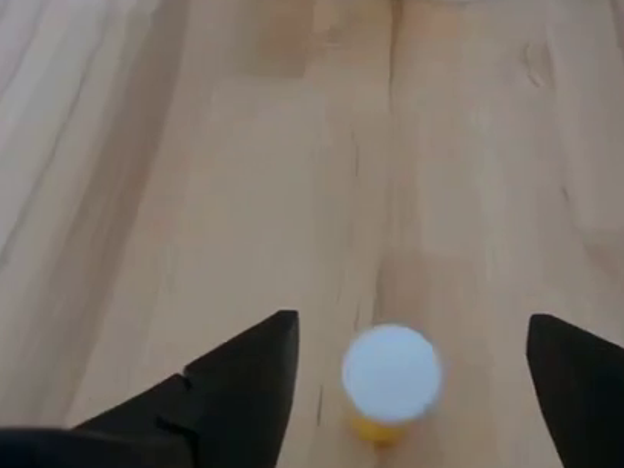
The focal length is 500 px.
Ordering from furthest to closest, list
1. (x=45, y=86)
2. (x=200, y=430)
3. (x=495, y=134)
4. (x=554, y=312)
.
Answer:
(x=45, y=86)
(x=495, y=134)
(x=554, y=312)
(x=200, y=430)

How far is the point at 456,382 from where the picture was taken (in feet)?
0.59

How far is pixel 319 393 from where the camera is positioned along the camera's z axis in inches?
7.14

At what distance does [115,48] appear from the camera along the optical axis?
0.28 metres

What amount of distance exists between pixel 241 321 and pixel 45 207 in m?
0.10

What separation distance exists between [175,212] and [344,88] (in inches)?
4.23

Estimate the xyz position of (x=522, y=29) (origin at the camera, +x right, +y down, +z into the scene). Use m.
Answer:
(0.124, -0.120, 0.283)

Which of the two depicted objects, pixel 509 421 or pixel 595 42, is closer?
pixel 509 421

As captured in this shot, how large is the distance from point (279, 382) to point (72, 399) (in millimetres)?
127

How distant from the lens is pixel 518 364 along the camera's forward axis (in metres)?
0.18

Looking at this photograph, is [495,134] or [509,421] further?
[495,134]

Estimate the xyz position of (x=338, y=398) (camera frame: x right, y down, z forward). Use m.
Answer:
(0.010, 0.060, 0.180)

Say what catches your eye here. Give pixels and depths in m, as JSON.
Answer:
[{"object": "bottle", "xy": [393, 381], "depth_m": 0.127}]

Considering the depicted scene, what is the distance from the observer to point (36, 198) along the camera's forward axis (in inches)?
9.18

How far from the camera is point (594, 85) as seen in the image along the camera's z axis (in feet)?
0.85

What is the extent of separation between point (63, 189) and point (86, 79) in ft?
0.23

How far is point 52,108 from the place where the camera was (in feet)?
0.86

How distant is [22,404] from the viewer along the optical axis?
186 mm
